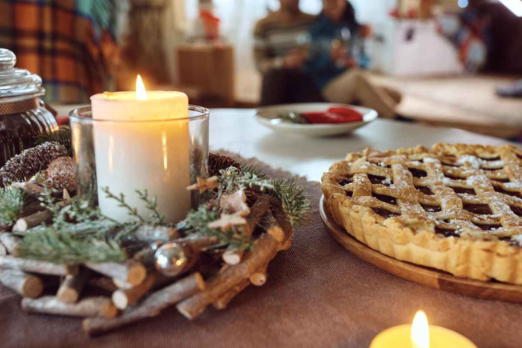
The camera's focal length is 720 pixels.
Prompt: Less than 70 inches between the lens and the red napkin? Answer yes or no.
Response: yes

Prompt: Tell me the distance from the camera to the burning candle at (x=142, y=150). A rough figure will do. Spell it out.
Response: twenty-two inches

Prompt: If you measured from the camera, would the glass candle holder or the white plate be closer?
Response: the glass candle holder

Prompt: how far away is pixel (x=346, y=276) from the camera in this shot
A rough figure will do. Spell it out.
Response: twenty-three inches

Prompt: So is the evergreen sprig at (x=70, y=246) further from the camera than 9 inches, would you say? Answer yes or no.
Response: yes

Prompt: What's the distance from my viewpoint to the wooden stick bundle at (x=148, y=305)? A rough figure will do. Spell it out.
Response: twenty inches

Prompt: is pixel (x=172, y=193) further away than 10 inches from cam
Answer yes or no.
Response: yes

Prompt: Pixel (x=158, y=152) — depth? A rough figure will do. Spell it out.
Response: twenty-two inches

